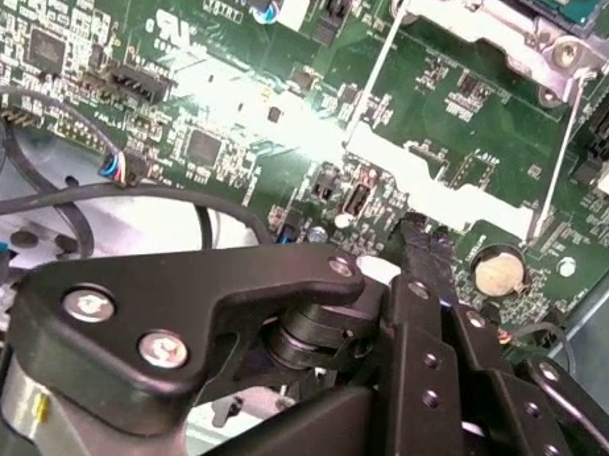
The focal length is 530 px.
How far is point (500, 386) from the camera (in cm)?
9.8
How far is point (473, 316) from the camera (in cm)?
12.9
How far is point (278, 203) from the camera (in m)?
0.203
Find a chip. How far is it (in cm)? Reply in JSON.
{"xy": [48, 49], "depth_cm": 17.5}
